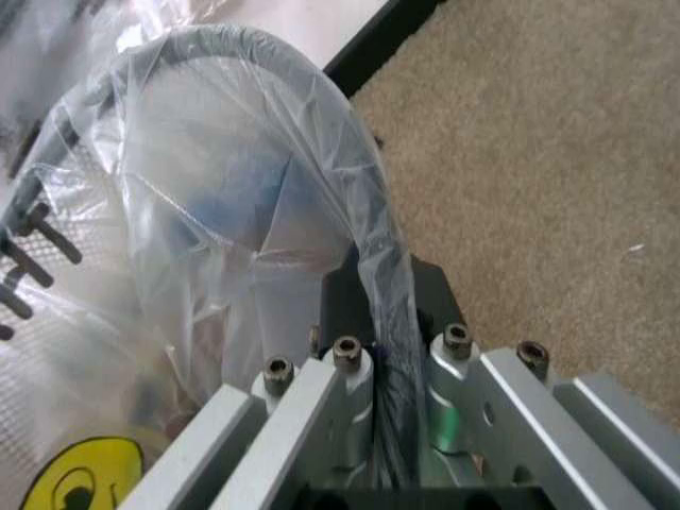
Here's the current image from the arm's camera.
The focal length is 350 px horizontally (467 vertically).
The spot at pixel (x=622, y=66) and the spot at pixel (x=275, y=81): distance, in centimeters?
34.5 cm or so.

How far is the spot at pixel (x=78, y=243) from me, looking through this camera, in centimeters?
Its depth is about 18.2 cm.

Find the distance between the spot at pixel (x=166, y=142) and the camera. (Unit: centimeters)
Somewhere near 16.1 cm.

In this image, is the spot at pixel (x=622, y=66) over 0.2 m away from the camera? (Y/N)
Y

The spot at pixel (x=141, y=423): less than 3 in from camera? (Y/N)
N

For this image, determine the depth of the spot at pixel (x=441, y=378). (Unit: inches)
Looks like 3.6 in.

